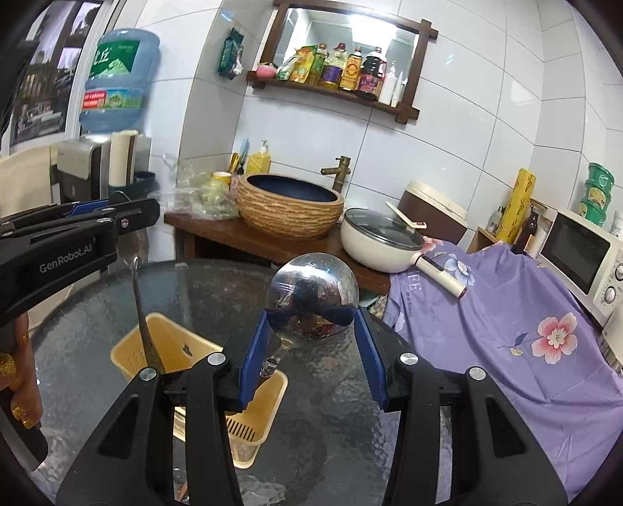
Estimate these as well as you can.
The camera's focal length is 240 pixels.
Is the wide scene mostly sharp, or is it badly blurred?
It is mostly sharp, with the main objects clearly visible.
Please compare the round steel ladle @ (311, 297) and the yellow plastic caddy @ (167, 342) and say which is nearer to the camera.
the round steel ladle
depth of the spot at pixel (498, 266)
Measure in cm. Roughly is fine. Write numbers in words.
seventy-three centimetres
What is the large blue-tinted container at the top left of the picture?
A large plastic water bottle
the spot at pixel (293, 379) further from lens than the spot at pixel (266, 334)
yep
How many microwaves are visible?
There is one microwave.
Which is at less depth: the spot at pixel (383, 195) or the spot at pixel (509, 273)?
the spot at pixel (509, 273)
